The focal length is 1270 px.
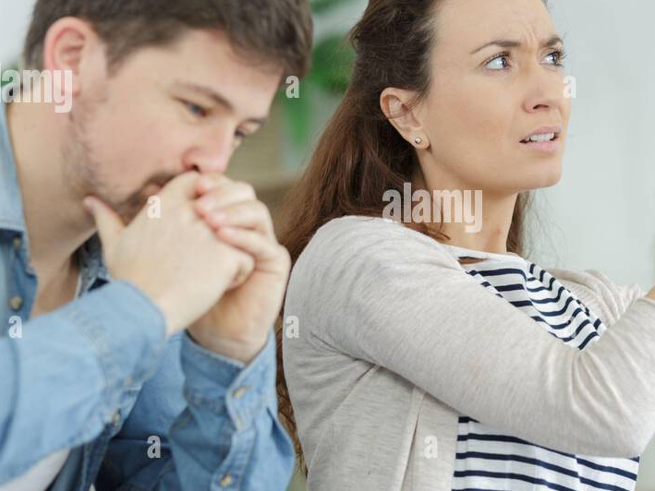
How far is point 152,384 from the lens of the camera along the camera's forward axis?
119 cm

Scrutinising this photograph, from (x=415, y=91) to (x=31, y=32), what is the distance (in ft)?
1.78

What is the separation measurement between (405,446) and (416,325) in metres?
0.13

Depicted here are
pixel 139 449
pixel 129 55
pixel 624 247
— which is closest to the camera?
pixel 129 55

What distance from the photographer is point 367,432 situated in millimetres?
1289

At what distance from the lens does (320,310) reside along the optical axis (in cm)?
132

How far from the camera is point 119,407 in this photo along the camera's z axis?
1.12 m

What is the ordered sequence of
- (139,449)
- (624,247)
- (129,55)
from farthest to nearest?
(624,247) > (139,449) > (129,55)

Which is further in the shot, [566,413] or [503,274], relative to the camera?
[503,274]

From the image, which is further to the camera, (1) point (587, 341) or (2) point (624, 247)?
(2) point (624, 247)

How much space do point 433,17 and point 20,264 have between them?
0.65 m

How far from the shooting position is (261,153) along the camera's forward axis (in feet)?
14.2

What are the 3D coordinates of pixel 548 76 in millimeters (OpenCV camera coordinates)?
(251, -194, 1437)

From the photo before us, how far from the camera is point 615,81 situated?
3.93 meters

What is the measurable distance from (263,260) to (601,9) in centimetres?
317

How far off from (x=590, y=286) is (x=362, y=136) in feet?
1.11

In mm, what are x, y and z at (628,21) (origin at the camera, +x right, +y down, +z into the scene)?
(937, -699, 3906)

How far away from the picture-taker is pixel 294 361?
1.39 meters

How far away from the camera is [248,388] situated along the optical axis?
3.43 feet

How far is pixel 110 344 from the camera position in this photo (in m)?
0.89

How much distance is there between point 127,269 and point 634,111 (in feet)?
10.3

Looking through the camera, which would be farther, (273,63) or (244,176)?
(244,176)

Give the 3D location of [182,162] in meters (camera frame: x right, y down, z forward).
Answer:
(-0.11, -0.06, 1.01)
